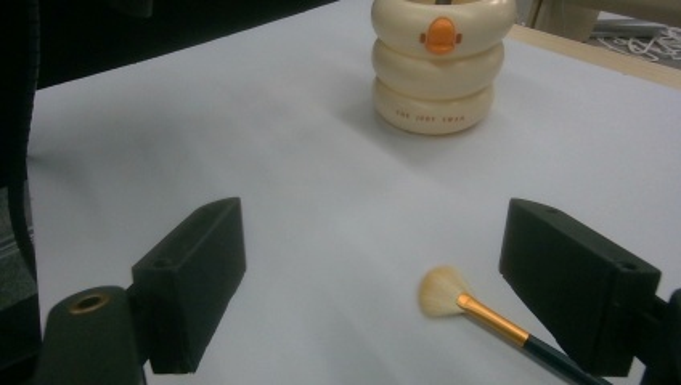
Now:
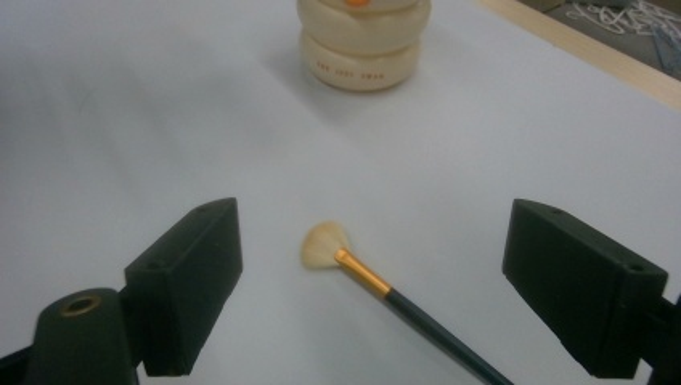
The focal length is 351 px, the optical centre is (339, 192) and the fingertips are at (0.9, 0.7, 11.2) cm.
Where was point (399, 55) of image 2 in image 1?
[474, 98]
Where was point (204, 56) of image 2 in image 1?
[282, 114]
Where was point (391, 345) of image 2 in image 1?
out of view
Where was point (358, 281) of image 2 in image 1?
[488, 328]
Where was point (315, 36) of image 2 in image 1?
[392, 86]
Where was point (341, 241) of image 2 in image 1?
[461, 286]
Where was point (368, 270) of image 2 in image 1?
[498, 315]
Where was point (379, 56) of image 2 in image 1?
[455, 101]
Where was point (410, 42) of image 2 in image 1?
[485, 85]
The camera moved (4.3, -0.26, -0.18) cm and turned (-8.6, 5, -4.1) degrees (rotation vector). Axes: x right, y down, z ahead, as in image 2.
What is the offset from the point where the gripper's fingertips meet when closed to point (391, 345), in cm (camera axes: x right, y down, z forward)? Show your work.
In image 1: out of view, so can't triangulate
Estimated depth ≈ 16.8 cm
Right of the camera = (x - centre x) × depth / focal length = (391 - 339) × 16.8 / 351 = 2.5 cm
Down from the camera = (y - centre y) × depth / focal length = (345 - 192) × 16.8 / 351 = 7.3 cm
Offset = (right, down, depth) - fingertips = (2.5, 7.3, 16.8) - (0.9, 0.7, 11.2) = (1.6, 6.6, 5.6) cm
Between the fingers? no
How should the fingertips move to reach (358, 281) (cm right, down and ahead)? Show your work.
In image 1: (488, 328)
Lens distortion: small
Without the rotation = (488, 328) rotated by (8.6, -5, 4.1) degrees = (440, 276)
Shift in x = 440 - 358 = 82 px
Pixels from centre = 440 - 339 = 101 px
Depth = (focal length × move right - pixels from centre × move ahead) / shift = (351 × 4.3 - 101 × (-0.18)) / 82 = (1509.3 - (-18.18)) / 82 = 1527.48 / 82 = 18.6 cm
Right of the camera = (x - centre x) × depth / focal length = (358 - 339) × 18.6 / 351 = 1.0 cm
Down from the camera = (y - centre y) × depth / focal length = (281 - 192) × 18.6 / 351 = 4.7 cm
Offset = (right, down, depth) - fingertips = (1.0, 4.7, 18.6) - (0.9, 0.7, 11.2) = (0.1, 4.0, 7.4) cm
Between the fingers? no
